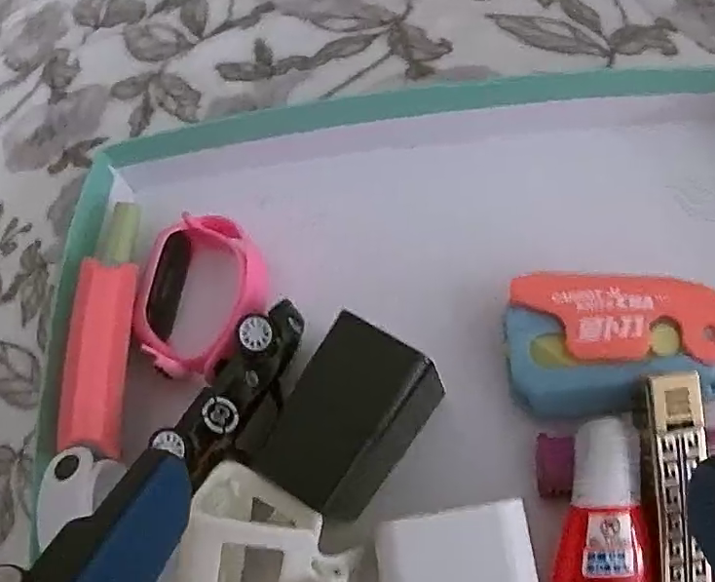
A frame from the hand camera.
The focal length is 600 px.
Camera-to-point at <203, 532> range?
13.7cm.
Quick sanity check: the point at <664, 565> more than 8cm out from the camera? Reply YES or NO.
YES.
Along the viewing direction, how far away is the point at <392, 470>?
18.4cm.
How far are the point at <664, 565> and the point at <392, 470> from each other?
8.8cm.
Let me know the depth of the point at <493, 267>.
20.9cm.
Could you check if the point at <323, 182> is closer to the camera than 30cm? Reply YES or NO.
YES.
